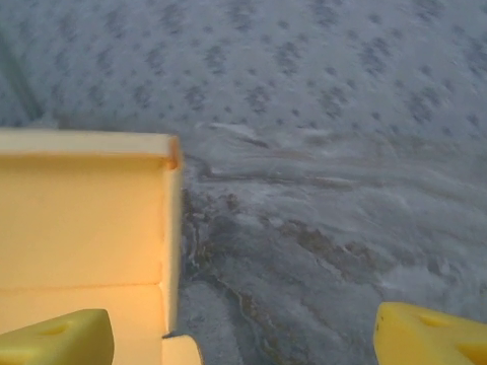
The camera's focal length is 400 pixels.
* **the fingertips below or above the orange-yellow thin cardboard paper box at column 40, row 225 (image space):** below
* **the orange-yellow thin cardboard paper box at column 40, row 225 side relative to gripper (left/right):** left
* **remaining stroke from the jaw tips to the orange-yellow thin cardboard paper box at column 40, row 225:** 10.4 cm
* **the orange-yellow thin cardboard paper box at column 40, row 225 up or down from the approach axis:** down
